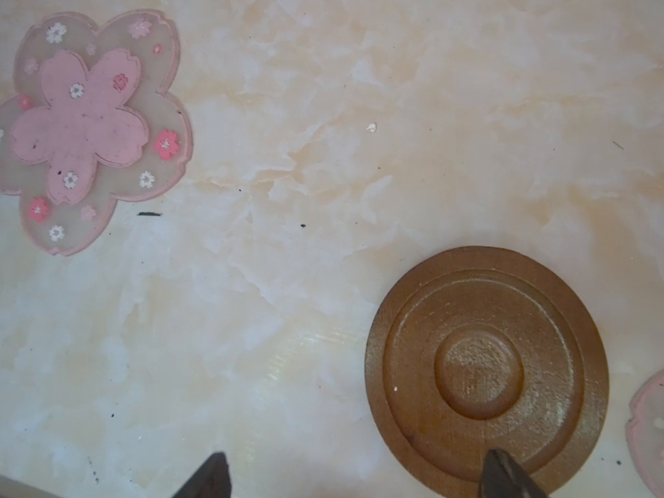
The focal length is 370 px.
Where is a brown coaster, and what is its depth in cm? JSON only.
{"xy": [484, 375], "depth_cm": 17.4}
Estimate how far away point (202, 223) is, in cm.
21.2
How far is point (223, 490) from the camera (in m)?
0.09
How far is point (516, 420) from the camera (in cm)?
16.9
